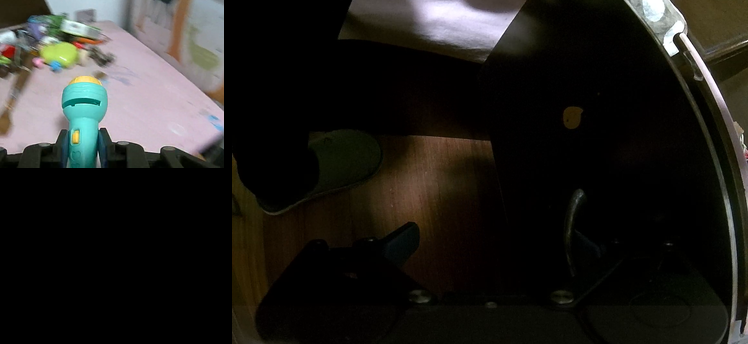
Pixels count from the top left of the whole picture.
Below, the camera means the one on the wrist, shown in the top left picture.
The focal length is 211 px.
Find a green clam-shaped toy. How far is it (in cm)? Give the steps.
Position in the image: (59, 55)
Endpoints: (40, 55), (77, 55)
Size in the image = 77 - 40 = 37 px
Real size: about 6.5 cm
Distance = focal length * real size / size in the image = 211 * 6.5 / 37 = 37.1 cm
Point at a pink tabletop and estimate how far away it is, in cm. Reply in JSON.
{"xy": [141, 104], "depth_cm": 28.8}
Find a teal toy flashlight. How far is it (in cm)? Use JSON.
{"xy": [83, 109], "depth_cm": 14.8}
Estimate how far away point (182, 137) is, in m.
0.239
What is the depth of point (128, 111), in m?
0.278
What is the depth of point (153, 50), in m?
0.413
